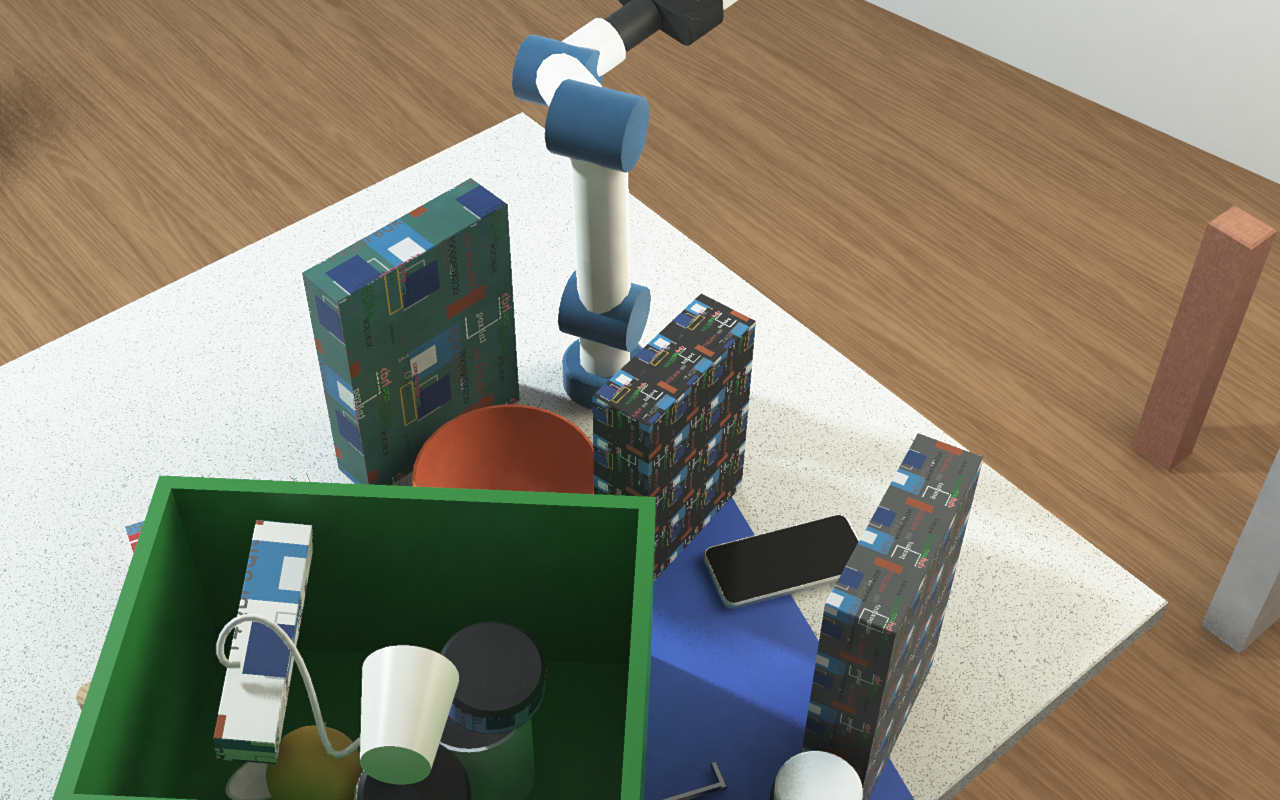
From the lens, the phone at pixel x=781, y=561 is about 5 ft away.
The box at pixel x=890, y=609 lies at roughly 4 ft from the camera.
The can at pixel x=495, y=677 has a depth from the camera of 4 ft.
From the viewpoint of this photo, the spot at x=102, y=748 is 4 ft away.
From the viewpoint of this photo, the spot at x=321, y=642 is 5 ft away.
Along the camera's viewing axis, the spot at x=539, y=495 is 4 ft out.
